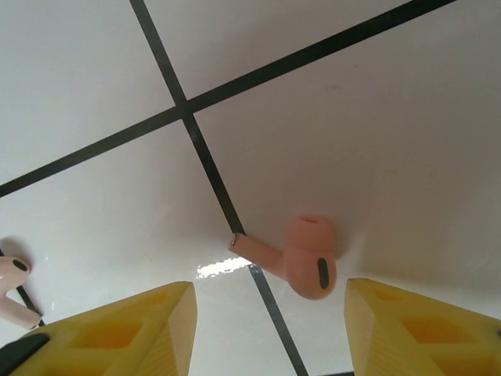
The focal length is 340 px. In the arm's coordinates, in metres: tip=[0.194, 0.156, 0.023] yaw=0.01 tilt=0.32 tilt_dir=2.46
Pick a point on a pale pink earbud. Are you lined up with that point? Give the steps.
Pale pink earbud: pixel (6, 273)
Where the gripper would land: (279, 273)
Gap right in the image: about -0.102 m
Gap up in the image: about -0.009 m
Image right, in the arm's axes = (cos(yaw), sin(yaw)) = (cos(0.01), sin(0.01)) = (1.000, 0.010)
Image up, in the arm's axes = (-sin(yaw), cos(yaw)) = (-0.010, 1.000)
Move = gap right * image right + gap up * image up = -0.102 * (1.000, 0.010) + (-0.009) * (-0.010, 1.000) = (-0.102, -0.010) m
Target = tip + move = (0.194, 0.156) + (-0.102, -0.010) = (0.092, 0.146) m
Length of the move = sqrt((-0.102)^2 + (-0.010)^2) = 0.102 m
Lined up (within 0.02 m)? 0.102 >= 0.02, so no
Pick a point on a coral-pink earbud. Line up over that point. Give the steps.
Coral-pink earbud: pixel (306, 265)
Where the gripper would land: (279, 273)
Gap right in the image: about 0.008 m
Gap up in the image: about 0.006 m
Image right, in the arm's axes = (cos(yaw), sin(yaw)) = (cos(0.01), sin(0.01)) = (1.000, 0.010)
Image up, in the arm's axes = (-sin(yaw), cos(yaw)) = (-0.010, 1.000)
Move = gap right * image right + gap up * image up = 0.008 * (1.000, 0.010) + 0.006 * (-0.010, 1.000) = (0.008, 0.006) m
Target = tip + move = (0.194, 0.156) + (0.008, 0.006) = (0.202, 0.162) m
Length of the move = sqrt(0.008^2 + 0.006^2) = 0.010 m
Lined up to begin with (within 0.02 m)? 0.010 < 0.02, so yes
